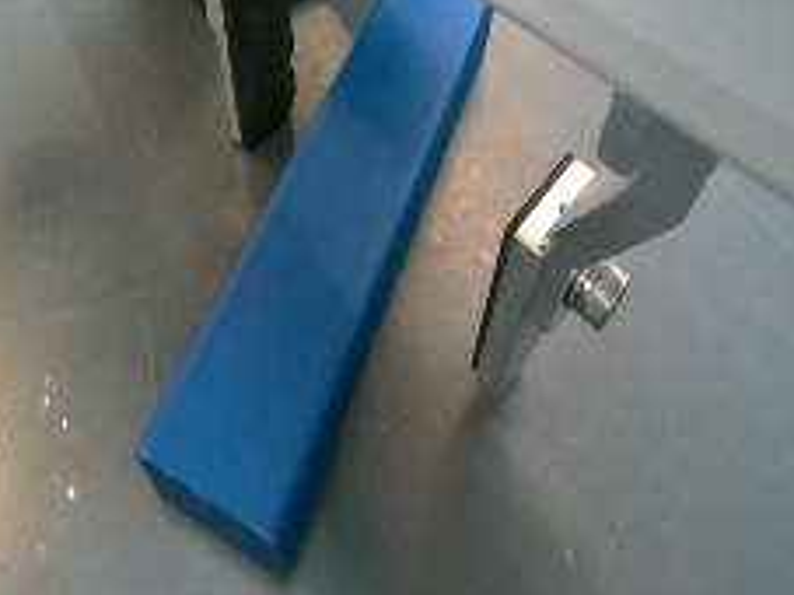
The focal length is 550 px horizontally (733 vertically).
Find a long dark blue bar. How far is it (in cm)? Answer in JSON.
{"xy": [243, 439], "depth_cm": 10.8}
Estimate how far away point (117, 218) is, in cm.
15.5
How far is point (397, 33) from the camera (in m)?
0.160
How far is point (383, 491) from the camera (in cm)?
12.6
